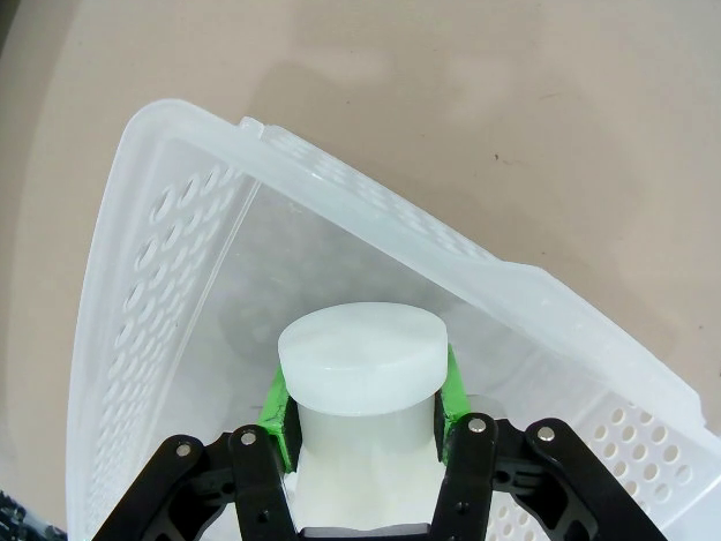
* **3D distance between the flask at (357, 358) and the point at (471, 246) (inches):** 2.2
* **distance from camera to the flask at (357, 358) (inches):** 4.5
* **the point at (125, 19) z-depth (inches):** 4.4
* **depth of the point at (553, 393) (inches):** 6.9
